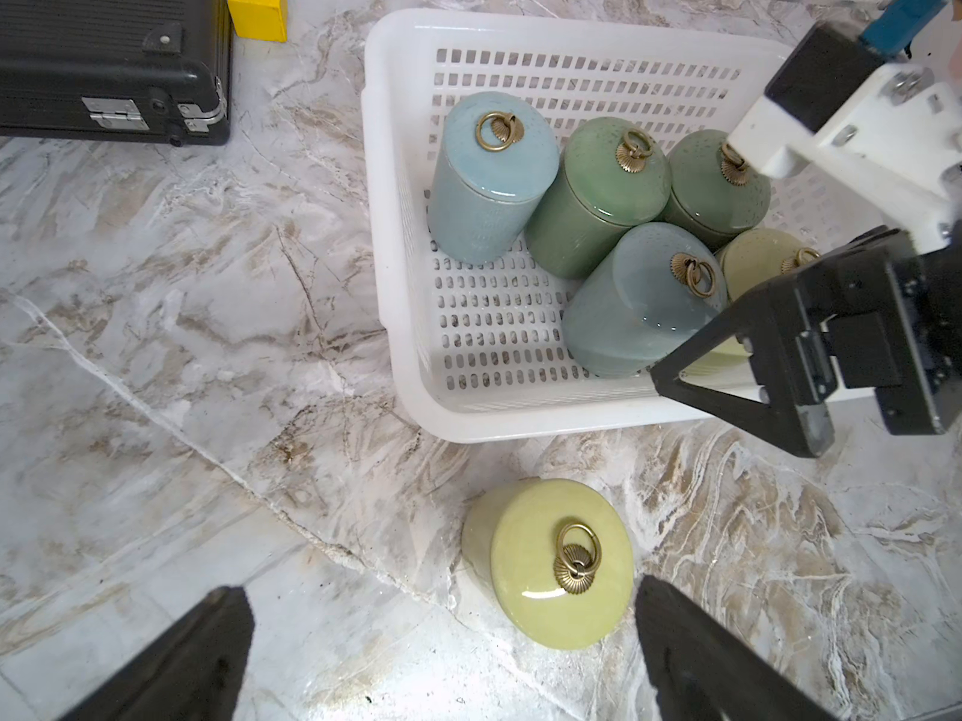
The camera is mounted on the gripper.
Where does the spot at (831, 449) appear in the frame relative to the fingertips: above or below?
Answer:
The spot at (831, 449) appears above the fingertips in the frame.
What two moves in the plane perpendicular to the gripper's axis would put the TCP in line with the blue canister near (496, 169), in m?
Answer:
The in-plane displacement from the gripper axis to the blue canister near (496, 169) amounts to 0.032 metres right and 0.081 metres up.
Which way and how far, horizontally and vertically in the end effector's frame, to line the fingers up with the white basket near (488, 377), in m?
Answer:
The sideways and vertical offset from the gripper's axis to the white basket near (488, 377) is 0.034 metres right and 0.057 metres down.
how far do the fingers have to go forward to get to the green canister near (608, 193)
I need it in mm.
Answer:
Around 224 millimetres forward.
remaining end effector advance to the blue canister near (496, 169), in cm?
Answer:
21.3 centimetres ahead.
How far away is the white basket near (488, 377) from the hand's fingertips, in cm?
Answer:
That's about 22.8 centimetres.
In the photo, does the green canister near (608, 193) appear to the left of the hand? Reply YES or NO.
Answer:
NO.
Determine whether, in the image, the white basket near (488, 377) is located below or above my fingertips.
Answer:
The white basket near (488, 377) appears above the fingertips in the image.
